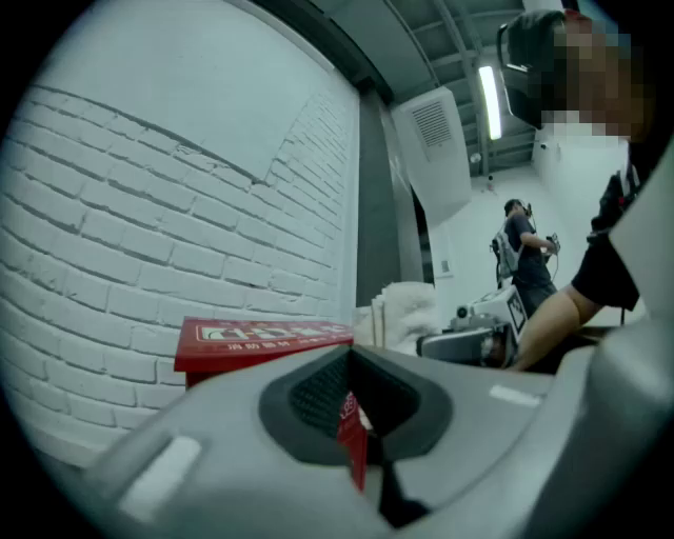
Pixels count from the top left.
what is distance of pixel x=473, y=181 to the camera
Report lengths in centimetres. 238.1 centimetres
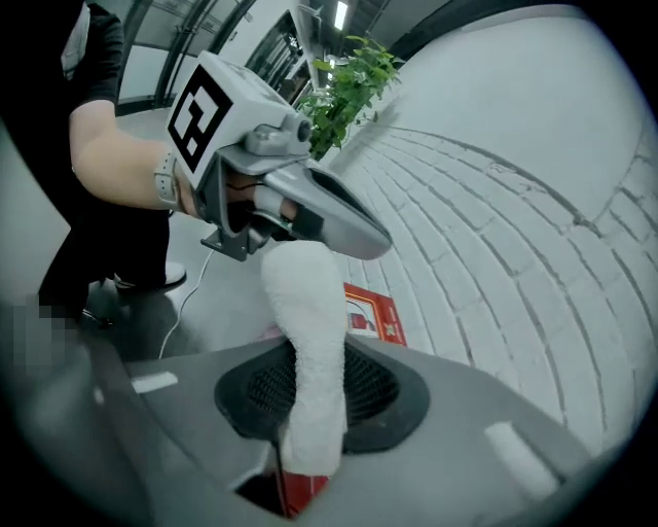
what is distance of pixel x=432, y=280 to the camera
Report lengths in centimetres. 30.8 centimetres
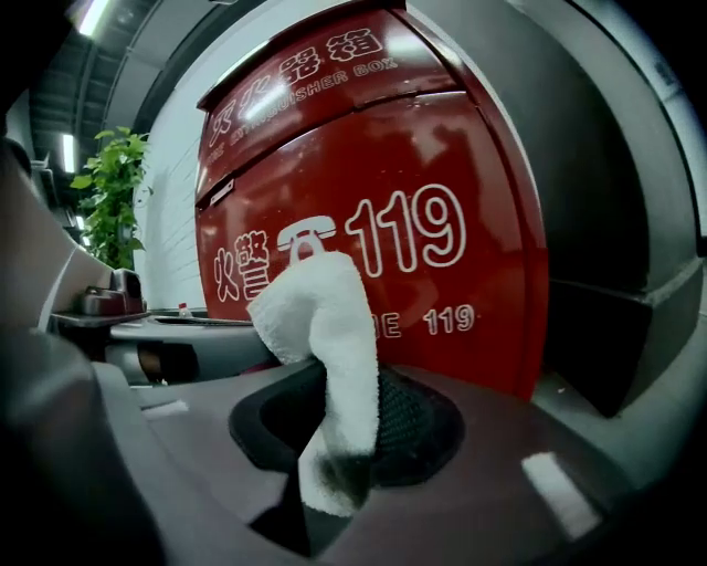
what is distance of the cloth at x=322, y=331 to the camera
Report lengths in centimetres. 8.2 centimetres
